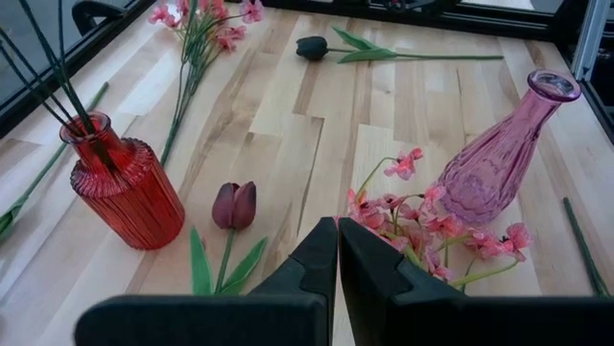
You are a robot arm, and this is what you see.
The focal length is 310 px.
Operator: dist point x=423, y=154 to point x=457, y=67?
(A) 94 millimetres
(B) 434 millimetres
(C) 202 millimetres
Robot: (C) 202 millimetres
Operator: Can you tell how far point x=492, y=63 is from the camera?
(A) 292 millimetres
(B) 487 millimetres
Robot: (B) 487 millimetres
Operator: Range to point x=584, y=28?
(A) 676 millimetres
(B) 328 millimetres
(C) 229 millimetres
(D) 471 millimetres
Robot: (D) 471 millimetres
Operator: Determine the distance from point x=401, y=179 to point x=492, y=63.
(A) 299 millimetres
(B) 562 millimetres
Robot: (A) 299 millimetres
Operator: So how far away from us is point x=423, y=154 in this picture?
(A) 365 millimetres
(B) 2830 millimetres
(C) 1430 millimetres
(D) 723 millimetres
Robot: (A) 365 millimetres
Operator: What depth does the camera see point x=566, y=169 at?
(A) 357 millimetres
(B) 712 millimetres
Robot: (A) 357 millimetres
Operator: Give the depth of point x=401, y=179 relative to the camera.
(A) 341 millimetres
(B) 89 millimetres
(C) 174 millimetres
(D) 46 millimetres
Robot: (A) 341 millimetres
